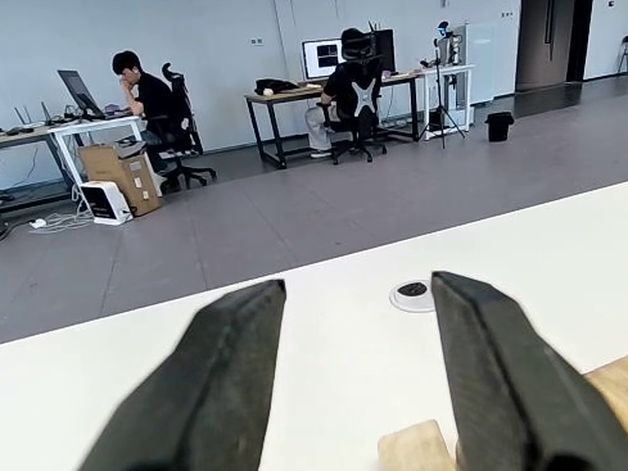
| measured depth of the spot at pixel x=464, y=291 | 0.08 m. |
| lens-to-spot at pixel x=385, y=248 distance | 0.48 m. |
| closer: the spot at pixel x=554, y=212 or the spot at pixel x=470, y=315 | The spot at pixel x=470, y=315. |
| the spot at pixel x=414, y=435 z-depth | 0.20 m. |
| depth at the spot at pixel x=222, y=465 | 0.06 m. |
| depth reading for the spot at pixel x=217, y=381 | 0.06 m. |
